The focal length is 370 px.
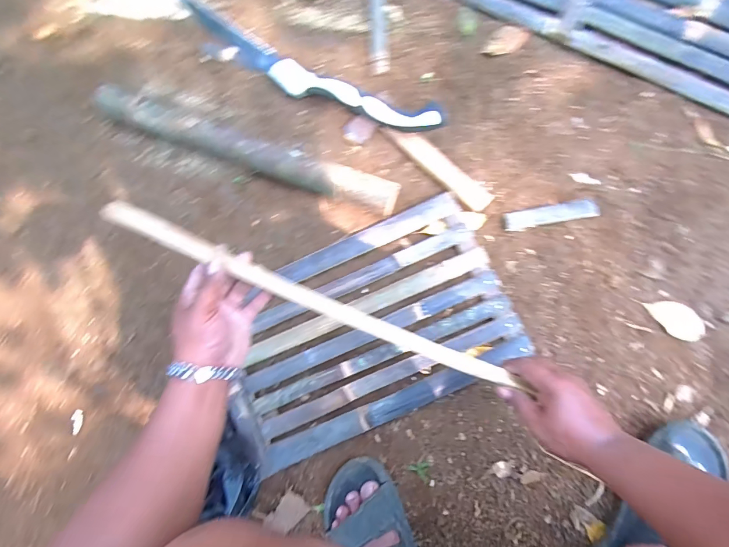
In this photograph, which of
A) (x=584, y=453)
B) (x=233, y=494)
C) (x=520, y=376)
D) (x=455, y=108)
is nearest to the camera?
(x=584, y=453)

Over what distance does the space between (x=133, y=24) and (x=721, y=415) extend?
48.99 inches

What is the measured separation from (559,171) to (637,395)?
0.37 meters

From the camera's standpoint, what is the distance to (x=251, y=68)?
0.70 metres

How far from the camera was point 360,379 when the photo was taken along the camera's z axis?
1.911 feet

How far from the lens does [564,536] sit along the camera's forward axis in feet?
1.75

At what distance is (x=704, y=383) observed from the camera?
1.849 feet

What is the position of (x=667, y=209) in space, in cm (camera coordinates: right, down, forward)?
(49.0, -10.4, 60.0)

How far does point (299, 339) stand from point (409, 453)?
0.25 metres

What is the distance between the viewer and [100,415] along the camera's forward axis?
642 millimetres

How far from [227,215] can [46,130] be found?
1.382ft

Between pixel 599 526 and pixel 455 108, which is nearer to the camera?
pixel 599 526

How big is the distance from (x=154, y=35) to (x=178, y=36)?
0.05 metres

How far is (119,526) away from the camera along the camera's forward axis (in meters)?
0.28

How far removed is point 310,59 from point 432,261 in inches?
17.64

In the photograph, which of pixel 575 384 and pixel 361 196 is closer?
pixel 575 384

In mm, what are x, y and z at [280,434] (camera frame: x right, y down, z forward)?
(-131, 251, 579)

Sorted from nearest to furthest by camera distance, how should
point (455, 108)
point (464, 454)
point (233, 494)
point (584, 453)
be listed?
point (584, 453) < point (233, 494) < point (464, 454) < point (455, 108)

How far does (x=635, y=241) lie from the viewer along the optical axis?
60.3 centimetres

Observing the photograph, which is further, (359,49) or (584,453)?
(359,49)

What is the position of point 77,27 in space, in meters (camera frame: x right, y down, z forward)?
(-0.583, -0.500, 0.754)

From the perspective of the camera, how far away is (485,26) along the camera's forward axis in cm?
66.8

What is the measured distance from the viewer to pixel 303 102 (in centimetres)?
69.4
